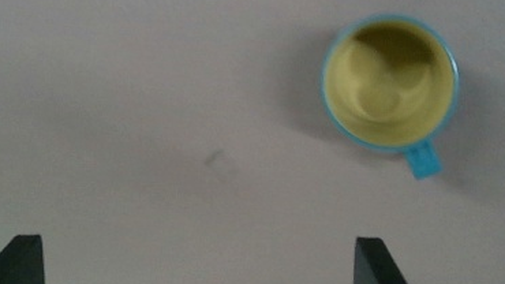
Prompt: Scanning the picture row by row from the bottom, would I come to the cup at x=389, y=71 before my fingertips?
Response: no

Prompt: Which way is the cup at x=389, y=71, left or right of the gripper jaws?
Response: right

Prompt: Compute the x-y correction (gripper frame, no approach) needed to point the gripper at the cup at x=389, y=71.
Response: 13.0 centimetres right, 3.8 centimetres up

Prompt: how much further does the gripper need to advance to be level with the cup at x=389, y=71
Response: 24.5 centimetres

